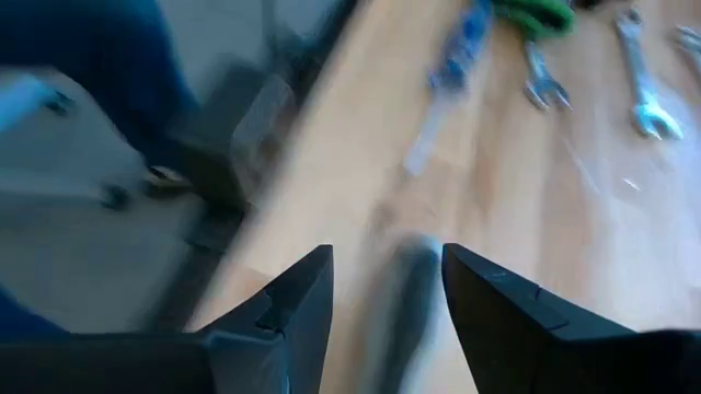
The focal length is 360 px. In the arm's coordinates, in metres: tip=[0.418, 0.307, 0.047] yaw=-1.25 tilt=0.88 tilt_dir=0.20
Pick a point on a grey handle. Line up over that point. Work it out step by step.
Grey handle: at (400, 296)
Spot straight below the gripper: (361, 300)
Offset right in the image: about 0.018 m
Offset up in the image: about 0.003 m
Image right, in the arm's axes = (cos(yaw), sin(yaw)) = (cos(-1.25), sin(-1.25)) = (0.315, -0.949)
Image up, in the arm's axes = (-sin(yaw), cos(yaw)) = (0.949, 0.315)
Move = offset right * image right + offset up * image up = 0.018 * (0.315, -0.949) + 0.003 * (0.949, 0.315) = (0.009, -0.016) m
Goal = tip + move = (0.418, 0.307) + (0.009, -0.016) = (0.427, 0.291) m
Distance to move = sqrt(0.009^2 + (-0.016)^2) = 0.018 m
Already lined up (within 0.02 m)? 0.018 < 0.02, so yes
